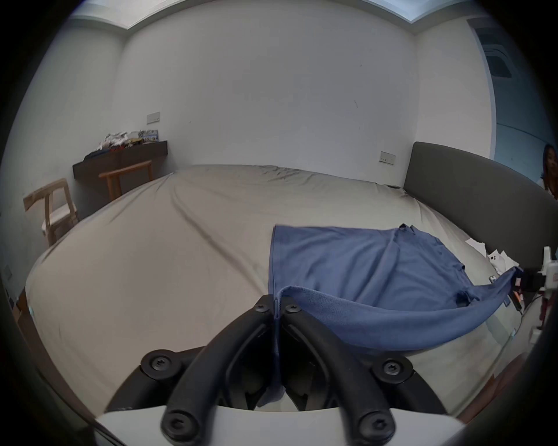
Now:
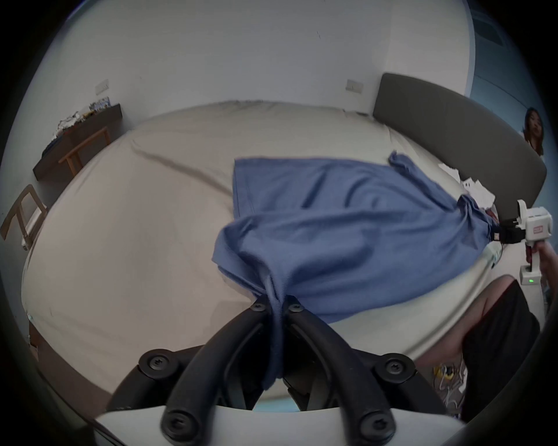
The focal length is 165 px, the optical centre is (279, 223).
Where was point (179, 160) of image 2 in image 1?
[217, 234]
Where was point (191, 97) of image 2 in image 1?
[234, 155]
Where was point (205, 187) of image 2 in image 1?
[243, 279]
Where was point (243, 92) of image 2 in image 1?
[283, 159]
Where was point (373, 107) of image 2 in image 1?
[404, 179]
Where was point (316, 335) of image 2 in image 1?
on the gripper
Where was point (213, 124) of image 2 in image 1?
[253, 194]
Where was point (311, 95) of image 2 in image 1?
[347, 167]
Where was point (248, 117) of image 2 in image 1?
[287, 191]
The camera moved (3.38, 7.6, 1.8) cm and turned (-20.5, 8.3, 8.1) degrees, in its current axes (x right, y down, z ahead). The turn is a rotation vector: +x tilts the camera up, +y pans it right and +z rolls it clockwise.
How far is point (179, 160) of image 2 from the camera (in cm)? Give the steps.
Match in image 1: (217, 234)
Lens distortion: too large to triangulate
Depth by eye ~ 34.8 cm
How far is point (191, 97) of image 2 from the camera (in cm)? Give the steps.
Match in image 1: (234, 155)
Lens distortion: too large to triangulate
Depth by eye ~ 90.1 cm
